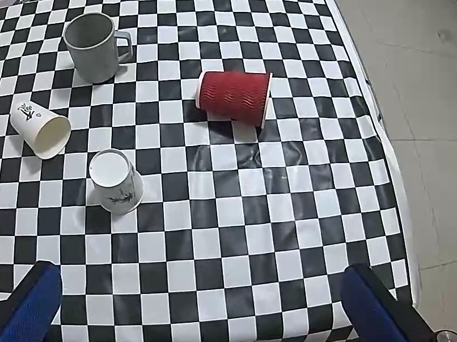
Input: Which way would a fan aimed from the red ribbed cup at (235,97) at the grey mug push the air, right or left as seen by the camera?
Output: left
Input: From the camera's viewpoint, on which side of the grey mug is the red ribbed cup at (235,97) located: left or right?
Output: right
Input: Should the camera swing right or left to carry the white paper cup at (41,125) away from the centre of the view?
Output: right
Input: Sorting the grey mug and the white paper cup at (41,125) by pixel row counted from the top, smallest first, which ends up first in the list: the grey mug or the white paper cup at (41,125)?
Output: the grey mug
